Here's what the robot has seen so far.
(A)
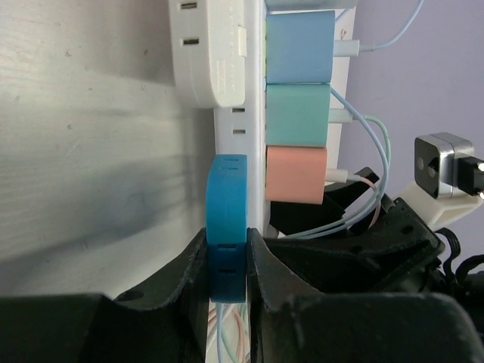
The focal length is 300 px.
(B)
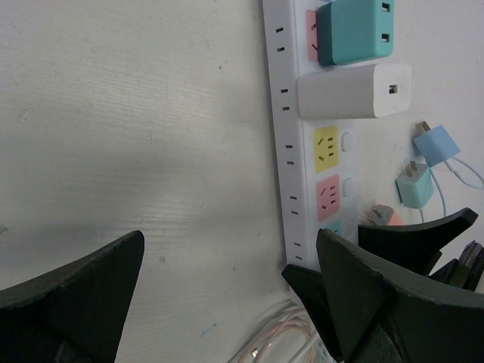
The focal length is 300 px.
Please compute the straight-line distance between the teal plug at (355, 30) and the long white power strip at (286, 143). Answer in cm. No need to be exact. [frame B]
9 cm.
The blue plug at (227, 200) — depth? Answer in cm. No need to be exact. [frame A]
12 cm.
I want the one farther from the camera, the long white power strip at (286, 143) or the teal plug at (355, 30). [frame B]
The long white power strip.
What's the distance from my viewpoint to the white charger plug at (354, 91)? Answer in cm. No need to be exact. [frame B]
18 cm.
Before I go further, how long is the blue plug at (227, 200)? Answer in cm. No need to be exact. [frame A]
7 cm.
